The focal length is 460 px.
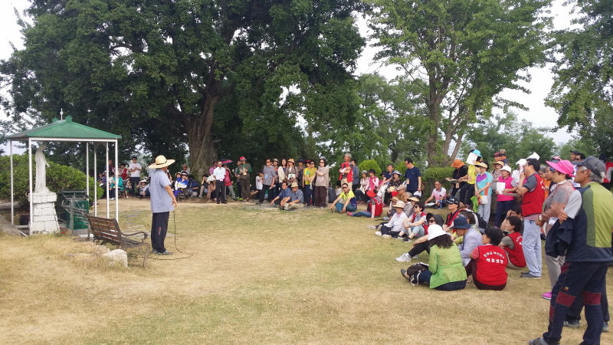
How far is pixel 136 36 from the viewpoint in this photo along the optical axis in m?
18.0

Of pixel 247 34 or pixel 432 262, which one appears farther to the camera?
pixel 247 34

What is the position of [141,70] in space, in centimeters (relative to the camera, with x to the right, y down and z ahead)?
(-636, -391, 1770)

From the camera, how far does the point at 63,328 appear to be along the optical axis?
4.86 m

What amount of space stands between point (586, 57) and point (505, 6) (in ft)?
13.1

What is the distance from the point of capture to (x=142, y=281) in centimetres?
654

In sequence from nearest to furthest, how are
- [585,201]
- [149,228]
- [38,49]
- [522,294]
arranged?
[585,201], [522,294], [149,228], [38,49]

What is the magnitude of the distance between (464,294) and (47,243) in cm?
707

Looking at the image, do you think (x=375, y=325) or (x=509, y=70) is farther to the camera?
(x=509, y=70)

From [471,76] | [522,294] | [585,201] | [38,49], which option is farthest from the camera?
[471,76]

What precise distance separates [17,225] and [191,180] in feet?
26.5

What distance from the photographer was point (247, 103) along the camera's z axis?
1912cm

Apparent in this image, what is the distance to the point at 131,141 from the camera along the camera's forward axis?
76.3ft

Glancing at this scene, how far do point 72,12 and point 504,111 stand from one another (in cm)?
1910

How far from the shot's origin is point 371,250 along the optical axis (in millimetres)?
9070

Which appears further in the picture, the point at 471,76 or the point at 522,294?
the point at 471,76

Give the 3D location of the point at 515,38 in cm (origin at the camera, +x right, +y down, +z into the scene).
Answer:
(887, -568, 1953)

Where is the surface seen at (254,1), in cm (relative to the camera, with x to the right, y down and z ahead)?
(-219, -710, 1916)

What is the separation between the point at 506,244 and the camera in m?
7.72

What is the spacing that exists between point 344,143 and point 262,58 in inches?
491

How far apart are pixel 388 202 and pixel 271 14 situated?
338 inches

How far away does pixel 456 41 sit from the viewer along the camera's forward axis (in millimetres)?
19500

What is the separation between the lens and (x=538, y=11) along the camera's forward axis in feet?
66.1
